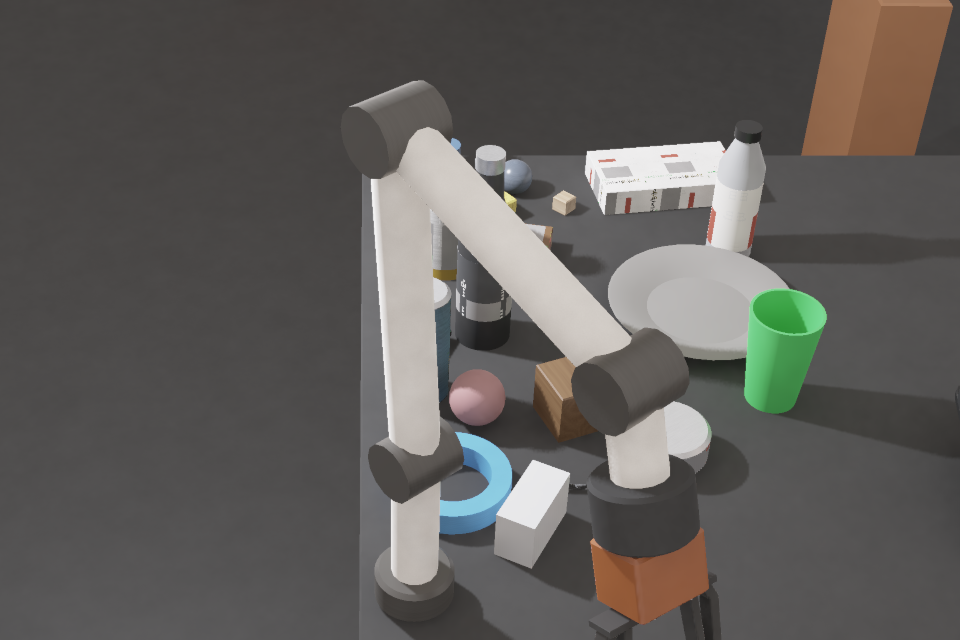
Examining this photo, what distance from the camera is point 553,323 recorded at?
0.98 metres

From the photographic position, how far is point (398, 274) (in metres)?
1.08

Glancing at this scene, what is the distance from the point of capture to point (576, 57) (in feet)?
11.76

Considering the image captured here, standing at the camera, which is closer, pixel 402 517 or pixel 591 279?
pixel 402 517

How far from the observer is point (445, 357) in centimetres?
147.8

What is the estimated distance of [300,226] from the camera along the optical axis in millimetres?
2984

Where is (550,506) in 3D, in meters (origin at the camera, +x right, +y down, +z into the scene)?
(0.064, 0.170, 1.336)

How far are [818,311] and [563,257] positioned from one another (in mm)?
348

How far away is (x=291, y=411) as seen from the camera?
8.362ft

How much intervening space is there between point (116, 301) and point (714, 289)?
1451mm

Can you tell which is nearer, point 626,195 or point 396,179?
point 396,179

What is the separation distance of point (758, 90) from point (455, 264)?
2.01 meters

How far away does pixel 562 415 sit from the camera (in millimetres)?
1449

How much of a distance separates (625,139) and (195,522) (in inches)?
56.42

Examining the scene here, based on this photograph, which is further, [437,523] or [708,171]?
[708,171]

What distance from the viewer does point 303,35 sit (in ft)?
11.88

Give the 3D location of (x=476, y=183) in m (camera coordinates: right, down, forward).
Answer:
(-0.002, -0.093, 1.006)
